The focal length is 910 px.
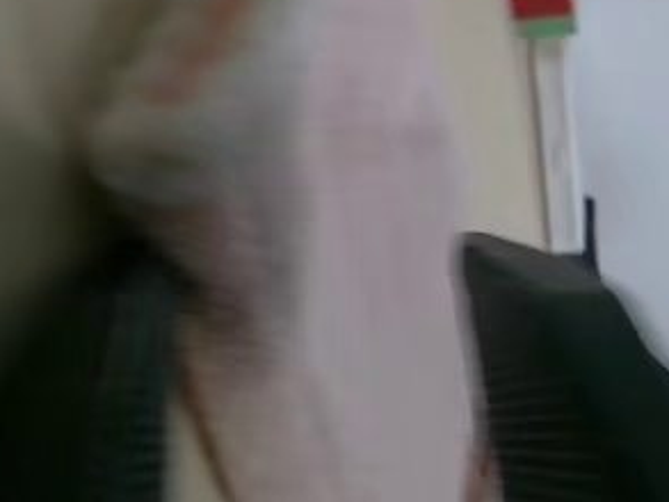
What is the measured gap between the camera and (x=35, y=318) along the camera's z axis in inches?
3.00

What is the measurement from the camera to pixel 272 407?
0.336ft

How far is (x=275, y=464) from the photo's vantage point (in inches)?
4.30

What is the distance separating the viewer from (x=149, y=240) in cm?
8.4

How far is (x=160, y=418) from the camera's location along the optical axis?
7.7 centimetres

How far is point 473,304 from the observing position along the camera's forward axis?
0.300 ft

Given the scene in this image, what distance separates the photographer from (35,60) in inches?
2.95

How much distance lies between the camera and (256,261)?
3.52 inches
